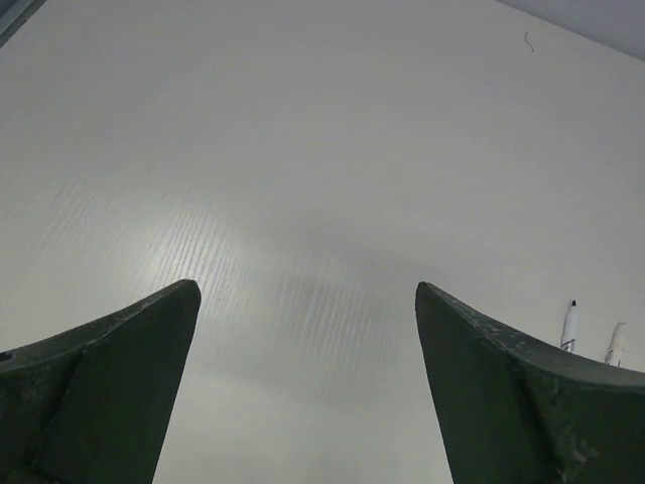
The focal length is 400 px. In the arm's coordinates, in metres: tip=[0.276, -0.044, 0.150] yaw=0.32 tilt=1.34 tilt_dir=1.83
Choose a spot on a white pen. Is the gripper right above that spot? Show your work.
White pen: at (567, 338)
Where the gripper would land: (275, 358)
Error right in the picture ≈ 0.240 m
Error up in the picture ≈ 0.028 m
Picture right, in the arm's axes = (cos(yaw), sin(yaw)) = (cos(0.32), sin(0.32)) = (0.949, 0.315)
Picture up, in the arm's axes = (-sin(yaw), cos(yaw)) = (-0.315, 0.949)
Move = error right × picture right + error up × picture up = 0.240 × (0.949, 0.315) + 0.028 × (-0.315, 0.949) = (0.219, 0.102) m
Target = tip + move = (0.276, -0.044) + (0.219, 0.102) = (0.495, 0.058) m
Distance to move = √(0.219² + 0.102²) = 0.242 m
Lined up (within 0.02 m)? 0.242 ≥ 0.02, so no
